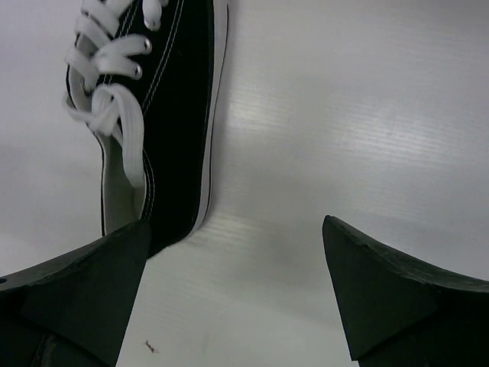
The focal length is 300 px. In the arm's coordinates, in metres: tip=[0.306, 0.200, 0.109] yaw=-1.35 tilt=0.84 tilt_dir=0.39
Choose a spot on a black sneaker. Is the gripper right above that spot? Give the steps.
Black sneaker: pixel (145, 60)
Spot straight below the gripper: (260, 205)
Gap right in the image ≈ -0.056 m
Gap up in the image ≈ 0.092 m
Image right, in the arm's axes = (cos(yaw), sin(yaw)) = (cos(-1.35), sin(-1.35)) = (0.219, -0.976)
Image up, in the arm's axes = (-sin(yaw), cos(yaw)) = (0.976, 0.219)
Move = gap right × image right + gap up × image up = -0.056 × (0.219, -0.976) + 0.092 × (0.976, 0.219) = (0.078, 0.075) m
Goal = tip + move = (0.306, 0.200) + (0.078, 0.075) = (0.384, 0.275) m
Distance to move = √(0.078² + 0.075²) = 0.108 m
Lined up (within 0.02 m)? 0.108 ≥ 0.02, so no
